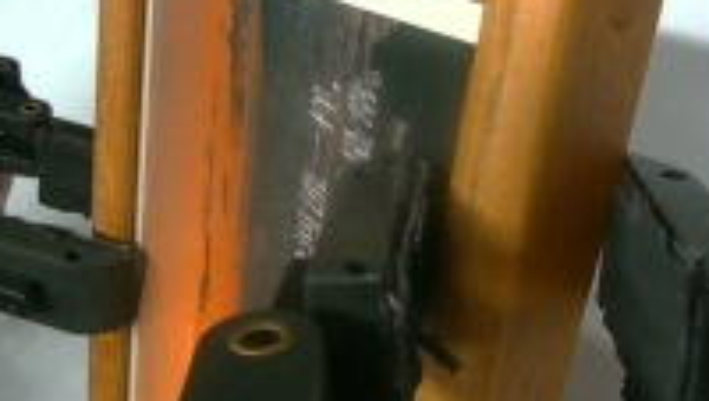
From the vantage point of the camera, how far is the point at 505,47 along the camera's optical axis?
3.36 inches

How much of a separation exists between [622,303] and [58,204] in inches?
6.92

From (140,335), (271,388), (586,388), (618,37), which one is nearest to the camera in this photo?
(271,388)

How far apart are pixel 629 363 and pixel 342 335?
0.120 feet

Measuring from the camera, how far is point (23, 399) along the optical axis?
0.941ft

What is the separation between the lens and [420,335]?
0.094 meters

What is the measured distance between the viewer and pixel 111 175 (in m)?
0.198

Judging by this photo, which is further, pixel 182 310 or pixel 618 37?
pixel 182 310

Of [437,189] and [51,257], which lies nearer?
[437,189]

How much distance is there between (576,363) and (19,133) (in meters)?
0.158

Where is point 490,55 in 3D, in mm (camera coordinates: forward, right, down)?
(87, 16, -17)

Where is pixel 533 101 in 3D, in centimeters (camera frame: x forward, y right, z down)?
(8.4, 2.0, -1.1)

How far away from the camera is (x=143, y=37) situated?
0.627 feet

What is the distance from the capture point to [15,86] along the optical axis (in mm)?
230

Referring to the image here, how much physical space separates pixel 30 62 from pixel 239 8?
0.286 m

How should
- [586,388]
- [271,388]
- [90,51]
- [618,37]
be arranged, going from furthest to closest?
1. [90,51]
2. [586,388]
3. [618,37]
4. [271,388]

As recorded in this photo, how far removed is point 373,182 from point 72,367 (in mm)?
209

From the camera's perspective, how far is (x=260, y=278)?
164mm

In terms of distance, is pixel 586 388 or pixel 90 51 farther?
pixel 90 51

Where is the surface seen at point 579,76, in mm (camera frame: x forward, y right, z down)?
(85, 26, -14)

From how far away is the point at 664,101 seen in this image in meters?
0.191

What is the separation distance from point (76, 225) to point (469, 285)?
25.8 cm

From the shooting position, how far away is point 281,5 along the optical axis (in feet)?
0.467
